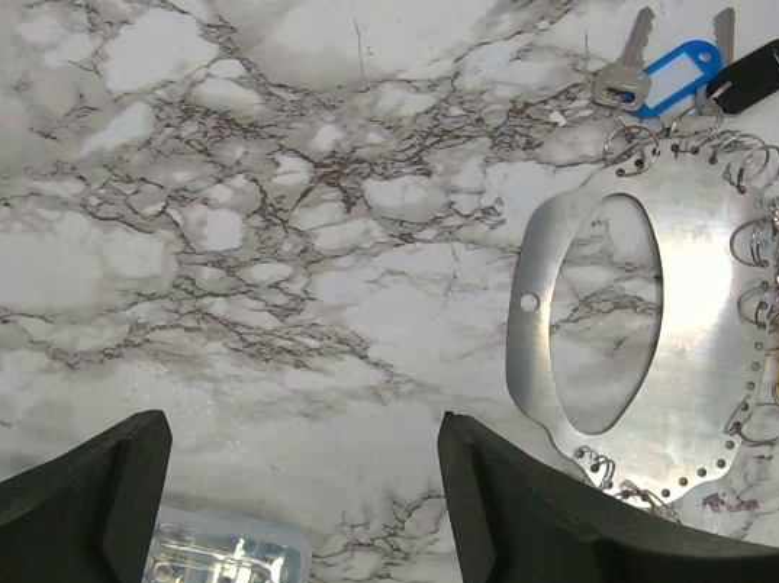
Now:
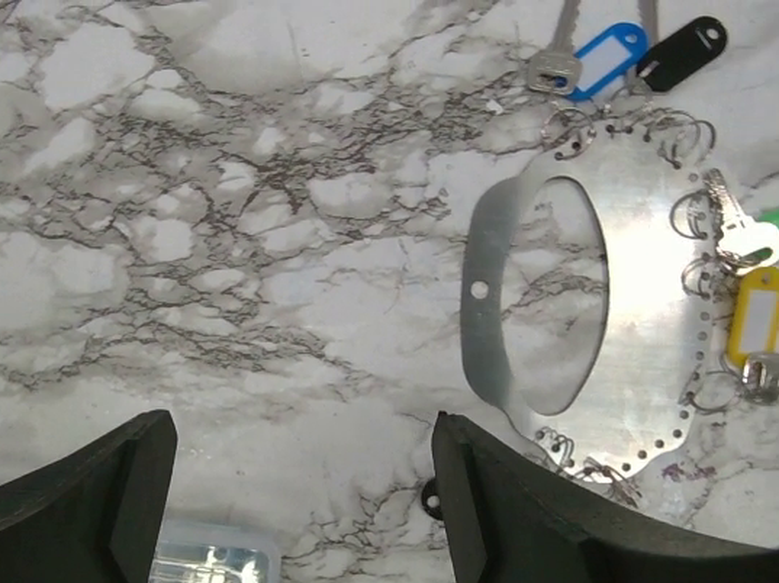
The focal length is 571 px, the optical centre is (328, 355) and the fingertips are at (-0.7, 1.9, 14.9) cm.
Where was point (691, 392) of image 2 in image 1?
[739, 423]
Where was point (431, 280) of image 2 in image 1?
[480, 289]
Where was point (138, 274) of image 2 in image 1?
[187, 262]
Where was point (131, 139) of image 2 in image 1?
[189, 127]
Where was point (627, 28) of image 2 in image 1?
[701, 46]
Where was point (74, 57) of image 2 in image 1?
[139, 41]
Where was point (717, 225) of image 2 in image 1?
out of view
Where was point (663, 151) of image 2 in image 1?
[728, 175]
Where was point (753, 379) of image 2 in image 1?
out of view
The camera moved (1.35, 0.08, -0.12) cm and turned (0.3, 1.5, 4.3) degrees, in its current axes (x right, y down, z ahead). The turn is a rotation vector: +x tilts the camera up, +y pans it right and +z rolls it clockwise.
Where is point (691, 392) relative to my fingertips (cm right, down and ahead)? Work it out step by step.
In image 1: (739, 423)
Lens distortion: small
Without the rotation = (739, 423) rotated by (-0.3, -1.5, -4.3) degrees = (721, 395)
Shift in x = 721 - 691 = 30 px
Pixels from centre = 721 - 328 = 393 px
Depth = (focal length * move right - pixels from centre * move ahead) / shift = (571 * 1.35 - 393 * (-0.12)) / 30 = (770.85 - (-47.16)) / 30 = 818.01 / 30 = 27.3 cm
Right of the camera: about 17.6 cm
Down from the camera: about 1.8 cm
From the fingertips = (right, down, depth) - fingertips = (17.6, 1.8, 27.3) - (-0.7, 1.9, 14.9) = (18.3, -0.1, 12.4) cm
Between the fingers? no
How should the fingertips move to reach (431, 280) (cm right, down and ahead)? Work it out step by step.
In image 1: (480, 289)
Lens distortion: small
Without the rotation = (480, 289) rotated by (-0.3, -1.5, -4.3) degrees = (459, 282)
Shift in x = 459 - 431 = 28 px
Pixels from centre = 459 - 328 = 131 px
Depth = (focal length * move right - pixels from centre * move ahead) / shift = (571 * 1.35 - 131 * (-0.12)) / 28 = (770.85 - (-15.72)) / 28 = 786.57 / 28 = 28.1 cm
Right of the camera = (x - centre x) * depth / focal length = (431 - 328) * 28.1 / 571 = 5.1 cm
Down from the camera = (y - centre y) * depth / focal length = (280 - 355) * 28.1 / 571 = -3.7 cm
From the fingertips = (right, down, depth) - fingertips = (5.1, -3.7, 28.1) - (-0.7, 1.9, 14.9) = (5.8, -5.6, 13.2) cm
Between the fingers? no
